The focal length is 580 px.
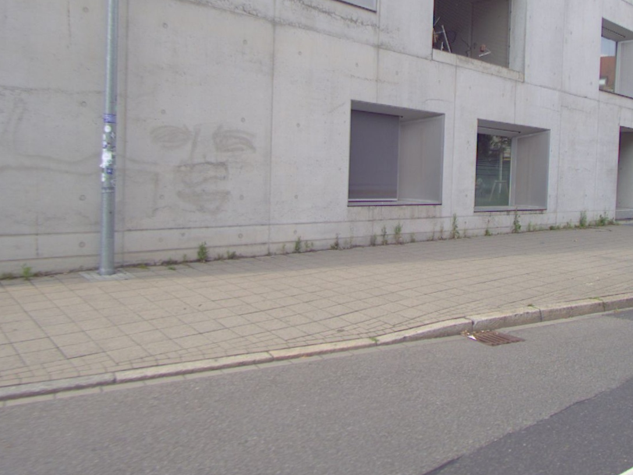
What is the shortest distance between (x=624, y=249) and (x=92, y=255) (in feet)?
32.8

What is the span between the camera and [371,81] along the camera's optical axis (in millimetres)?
10898

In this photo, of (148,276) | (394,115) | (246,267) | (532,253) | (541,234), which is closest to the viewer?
(148,276)

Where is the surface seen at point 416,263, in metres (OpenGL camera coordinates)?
(1.60, -0.40, -9.19)

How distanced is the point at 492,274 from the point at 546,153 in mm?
7920

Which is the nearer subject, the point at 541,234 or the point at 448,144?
the point at 448,144

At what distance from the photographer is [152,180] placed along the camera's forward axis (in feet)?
28.0

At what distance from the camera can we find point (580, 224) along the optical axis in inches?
641

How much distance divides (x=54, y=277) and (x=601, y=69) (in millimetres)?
15612

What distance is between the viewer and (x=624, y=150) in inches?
779

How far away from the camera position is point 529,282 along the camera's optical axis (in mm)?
7978

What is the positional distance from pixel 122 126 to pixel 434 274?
191 inches

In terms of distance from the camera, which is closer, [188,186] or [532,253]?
[188,186]

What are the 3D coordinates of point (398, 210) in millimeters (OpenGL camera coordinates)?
(1663, 521, -11657)

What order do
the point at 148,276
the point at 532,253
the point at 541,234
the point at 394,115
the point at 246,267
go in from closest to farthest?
the point at 148,276
the point at 246,267
the point at 532,253
the point at 394,115
the point at 541,234

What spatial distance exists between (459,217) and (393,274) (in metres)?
5.23

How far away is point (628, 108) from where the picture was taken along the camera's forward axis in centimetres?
1765

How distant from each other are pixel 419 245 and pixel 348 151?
2252 millimetres

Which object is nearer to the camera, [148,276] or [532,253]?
[148,276]

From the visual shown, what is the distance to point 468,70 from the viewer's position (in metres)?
12.6

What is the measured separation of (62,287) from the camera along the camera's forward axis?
7092 millimetres

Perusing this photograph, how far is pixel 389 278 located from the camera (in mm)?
8048

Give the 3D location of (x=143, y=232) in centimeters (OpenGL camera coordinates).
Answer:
(-246, 8, -858)
